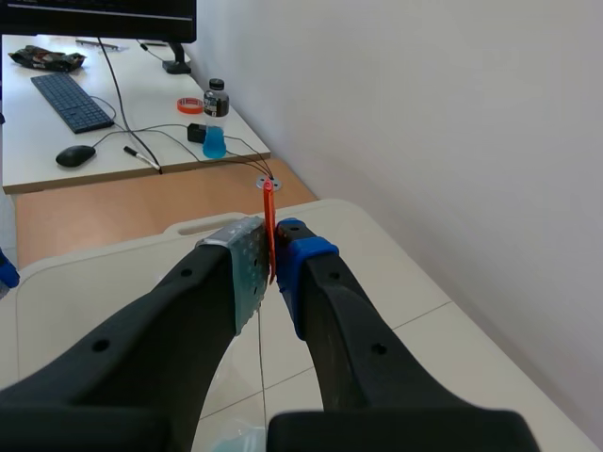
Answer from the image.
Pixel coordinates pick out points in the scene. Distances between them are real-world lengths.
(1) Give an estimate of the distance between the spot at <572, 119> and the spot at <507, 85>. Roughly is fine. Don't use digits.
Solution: Eleven centimetres.
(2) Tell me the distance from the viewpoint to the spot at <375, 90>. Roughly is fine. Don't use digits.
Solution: Seventy-nine centimetres.
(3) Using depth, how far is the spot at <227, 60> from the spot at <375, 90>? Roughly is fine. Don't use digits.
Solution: Seventy-seven centimetres.
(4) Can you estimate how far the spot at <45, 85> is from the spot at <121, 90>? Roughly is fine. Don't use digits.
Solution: Twenty-three centimetres.
